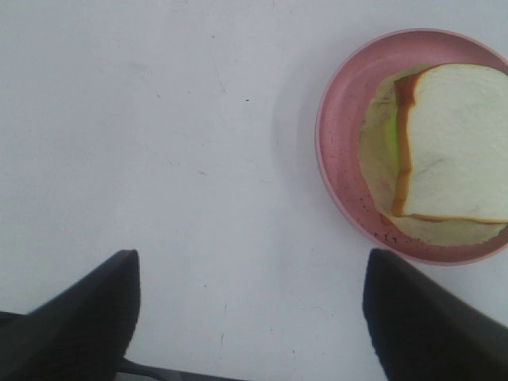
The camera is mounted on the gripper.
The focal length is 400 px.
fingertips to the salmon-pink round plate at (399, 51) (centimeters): 32
